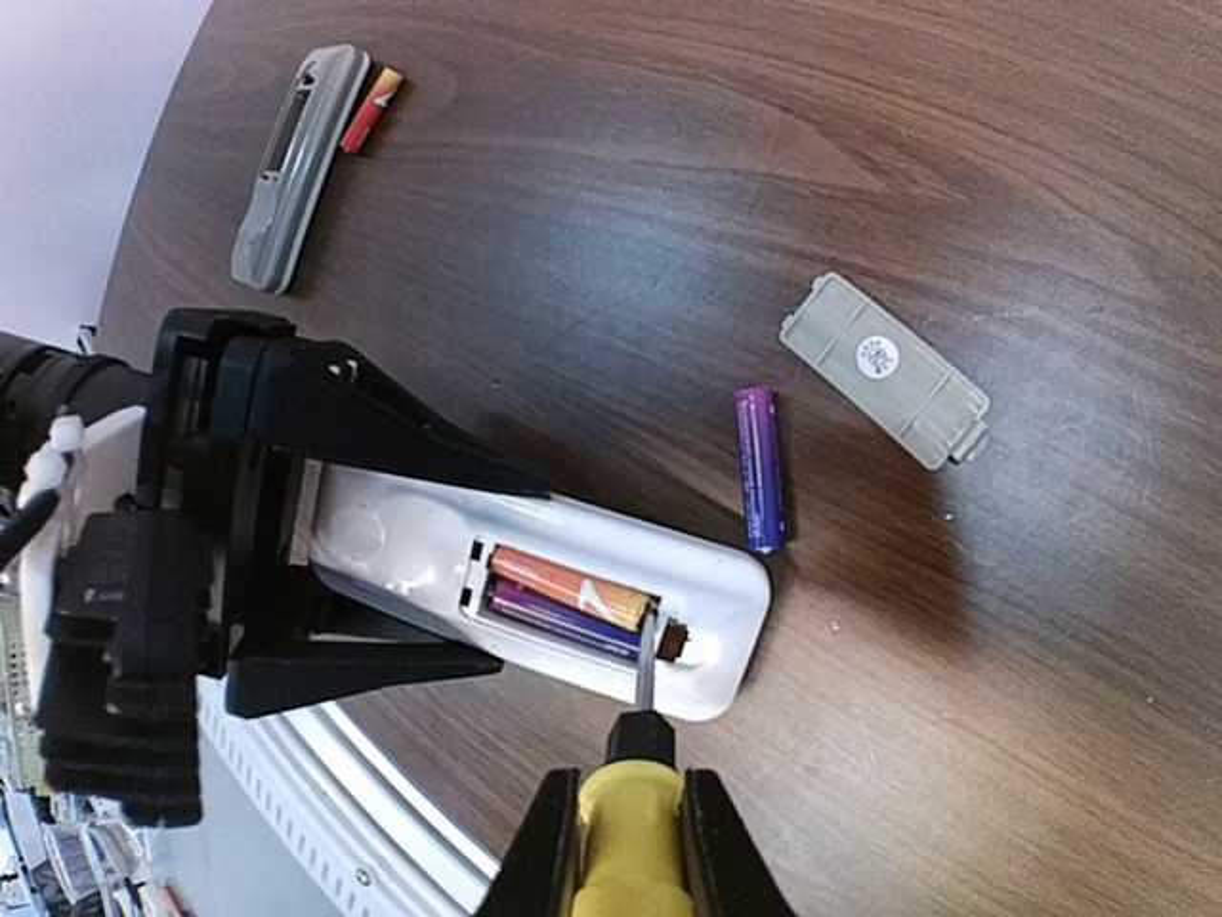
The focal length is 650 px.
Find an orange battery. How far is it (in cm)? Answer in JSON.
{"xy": [604, 600], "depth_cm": 16.2}
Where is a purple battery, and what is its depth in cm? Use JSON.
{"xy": [757, 411], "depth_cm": 16.8}
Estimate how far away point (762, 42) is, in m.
0.175
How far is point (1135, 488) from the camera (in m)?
0.126
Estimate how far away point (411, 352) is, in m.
0.243
